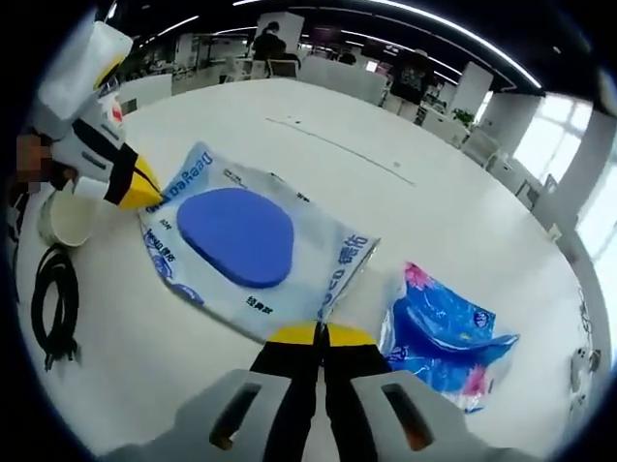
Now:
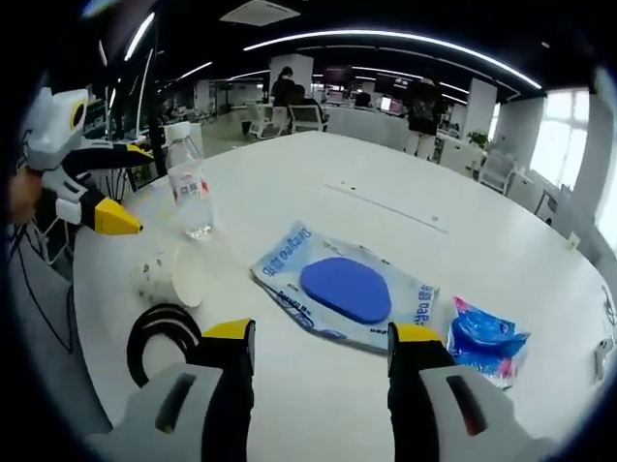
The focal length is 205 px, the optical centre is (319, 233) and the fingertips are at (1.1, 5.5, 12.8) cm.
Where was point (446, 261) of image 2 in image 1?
[401, 213]
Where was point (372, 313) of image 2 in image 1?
[259, 270]
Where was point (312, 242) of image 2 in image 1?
[211, 171]
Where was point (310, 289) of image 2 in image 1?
[184, 226]
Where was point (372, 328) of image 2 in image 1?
[252, 297]
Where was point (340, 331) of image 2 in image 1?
[198, 292]
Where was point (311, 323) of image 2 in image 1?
[169, 272]
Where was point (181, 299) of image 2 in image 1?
[57, 235]
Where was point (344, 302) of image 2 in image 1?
[219, 248]
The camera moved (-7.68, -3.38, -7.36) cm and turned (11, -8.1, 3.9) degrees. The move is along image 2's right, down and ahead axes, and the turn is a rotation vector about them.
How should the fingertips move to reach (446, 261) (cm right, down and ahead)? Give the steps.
Same point in image 1: (401, 213)
Lens distortion: too large to triangulate
Depth ≈ 28.9 cm
Right of the camera ≈ 20.8 cm
Down from the camera ≈ 4.5 cm
From the fingertips = (right, down, depth) - fingertips = (20.8, 4.5, 28.9) - (1.1, 5.5, 12.8) = (19.7, -1.0, 16.1) cm
Would closing now pinch that exact spot? no
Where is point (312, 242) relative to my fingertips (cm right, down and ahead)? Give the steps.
Same point in image 1: (211, 171)
Lens distortion: too large to triangulate
Depth ≈ 28.1 cm
Right of the camera = (x - centre x) × depth / focal length = (312 - 319) × 28.1 / 205 = -1.0 cm
Down from the camera = (y - centre y) × depth / focal length = (242 - 233) × 28.1 / 205 = 1.2 cm
From the fingertips = (right, down, depth) - fingertips = (-1.0, 1.2, 28.1) - (1.1, 5.5, 12.8) = (-2.1, -4.3, 15.3) cm
Would closing now pinch that exact spot? no
